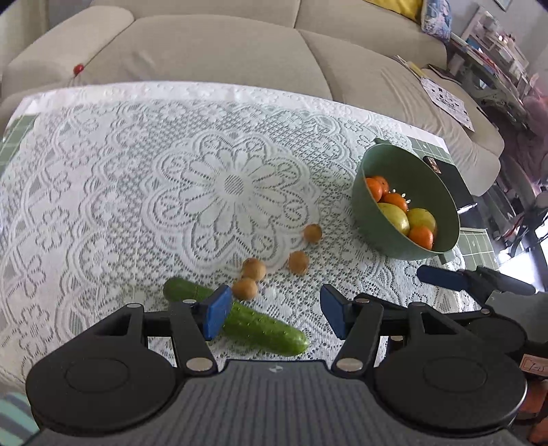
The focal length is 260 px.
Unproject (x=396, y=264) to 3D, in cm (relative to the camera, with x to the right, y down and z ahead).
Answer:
(19.2, 5.6, 37.0)

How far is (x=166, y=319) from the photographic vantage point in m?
0.089

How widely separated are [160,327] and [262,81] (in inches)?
24.12

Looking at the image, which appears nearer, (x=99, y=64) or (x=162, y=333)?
(x=162, y=333)

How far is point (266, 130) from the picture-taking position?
44.4 centimetres

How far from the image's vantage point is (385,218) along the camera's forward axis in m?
0.295

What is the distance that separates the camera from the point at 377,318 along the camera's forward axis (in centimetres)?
8.7

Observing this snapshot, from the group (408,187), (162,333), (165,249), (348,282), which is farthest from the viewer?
(408,187)

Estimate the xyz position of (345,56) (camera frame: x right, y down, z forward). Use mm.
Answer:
(266, -656, 783)

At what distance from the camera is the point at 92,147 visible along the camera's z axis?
33.3 cm

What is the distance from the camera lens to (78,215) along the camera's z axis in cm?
27.5

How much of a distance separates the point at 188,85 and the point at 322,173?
1.135 feet

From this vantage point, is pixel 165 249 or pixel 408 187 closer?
pixel 165 249

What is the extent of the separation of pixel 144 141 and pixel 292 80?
1.407 feet

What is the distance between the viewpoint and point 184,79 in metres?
0.489

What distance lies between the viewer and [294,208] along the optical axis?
371mm

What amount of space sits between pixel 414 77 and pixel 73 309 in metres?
1.374

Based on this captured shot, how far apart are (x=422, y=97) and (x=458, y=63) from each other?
88.7cm

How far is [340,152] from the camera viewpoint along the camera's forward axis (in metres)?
0.466

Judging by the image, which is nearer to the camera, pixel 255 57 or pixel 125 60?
pixel 125 60

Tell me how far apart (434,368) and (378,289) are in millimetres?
311

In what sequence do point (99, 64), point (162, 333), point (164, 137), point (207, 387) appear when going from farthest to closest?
point (99, 64)
point (164, 137)
point (162, 333)
point (207, 387)

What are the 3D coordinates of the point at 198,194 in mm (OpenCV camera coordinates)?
(-106, -48, 340)
